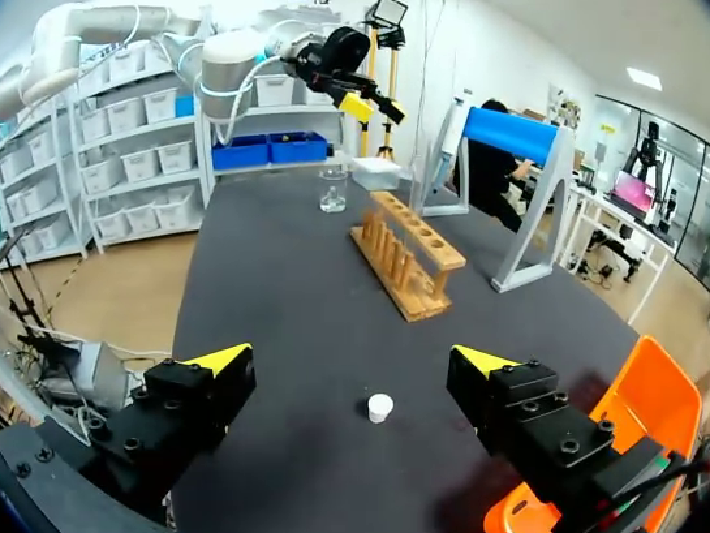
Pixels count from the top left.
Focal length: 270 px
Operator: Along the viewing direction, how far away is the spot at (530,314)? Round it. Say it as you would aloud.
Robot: Thirty-five centimetres.
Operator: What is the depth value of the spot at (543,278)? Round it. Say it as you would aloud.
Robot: Forty-three centimetres.
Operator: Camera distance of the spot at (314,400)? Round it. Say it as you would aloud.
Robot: Twenty-five centimetres.
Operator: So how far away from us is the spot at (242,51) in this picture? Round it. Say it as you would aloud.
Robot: Thirty-two centimetres.
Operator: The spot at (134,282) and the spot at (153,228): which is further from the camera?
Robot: The spot at (153,228).
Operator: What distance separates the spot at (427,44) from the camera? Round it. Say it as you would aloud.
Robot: Two hundred six centimetres.
